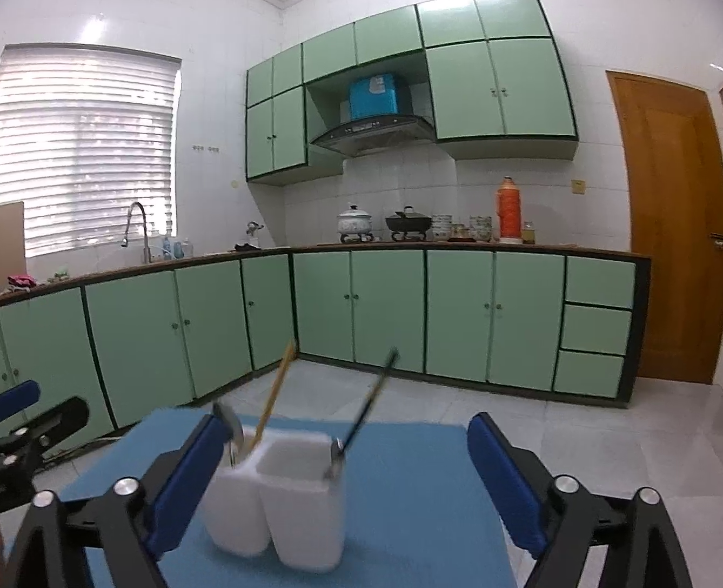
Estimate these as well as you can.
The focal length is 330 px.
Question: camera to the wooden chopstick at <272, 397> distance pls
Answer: 0.28 meters

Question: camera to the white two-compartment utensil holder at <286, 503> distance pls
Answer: 0.22 meters

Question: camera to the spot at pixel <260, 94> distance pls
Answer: 2.26 meters

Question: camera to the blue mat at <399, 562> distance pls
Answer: 0.24 meters

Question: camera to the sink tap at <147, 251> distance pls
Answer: 1.67 meters

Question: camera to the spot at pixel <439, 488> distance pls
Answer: 0.35 meters

